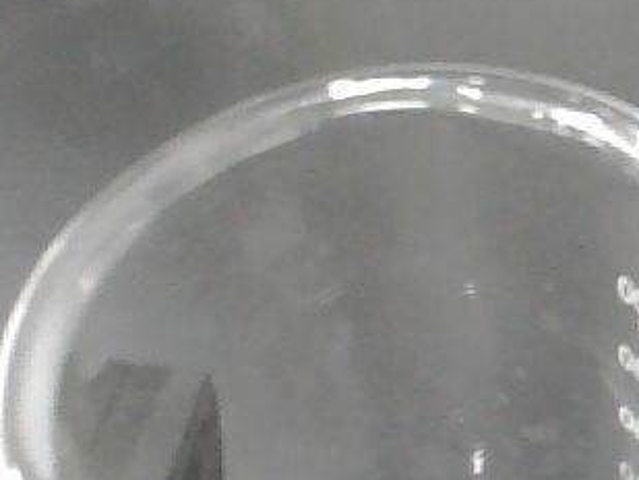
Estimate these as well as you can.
What's the distance from my viewpoint to point [476, 305] (centimeters)?
=> 12.5
Distance of point [482, 170] from the lens (centimeters)?
=> 11.2
From the camera's point of view, is point [137, 421] or point [85, 160] farther away?
=> point [85, 160]
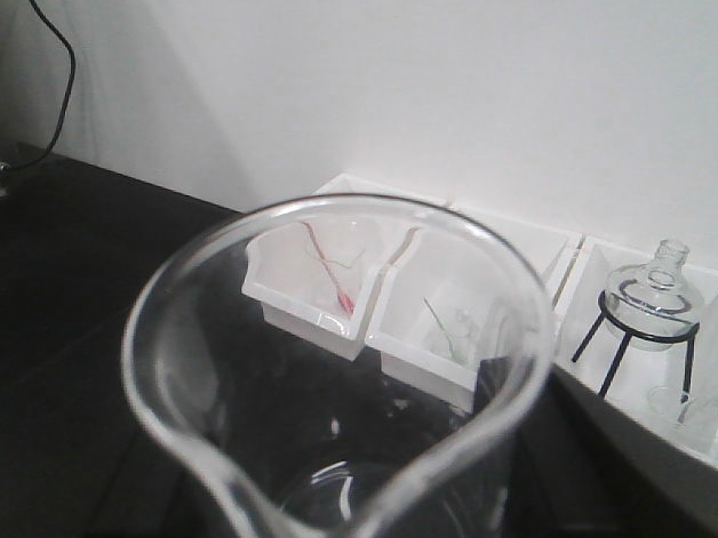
What's the distance from my viewpoint to the black tripod near [646, 334] (centimeters)?
=> 48.9
Distance of point [705, 165] from the lens (centimeters)?
=> 56.1
From the camera's point of view, is point [524, 443] or point [497, 225] farther away?
=> point [497, 225]
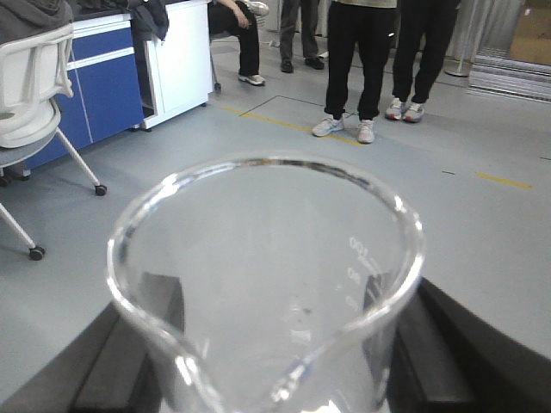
What's the distance from my viewpoint to point [255, 166] (centimeters)?
=> 12.4
Distance of point [530, 135] from the lens (centimeters)?
=> 286.6
From the camera's point of view, is point [55, 47] or point [107, 332] farther away?
=> point [55, 47]
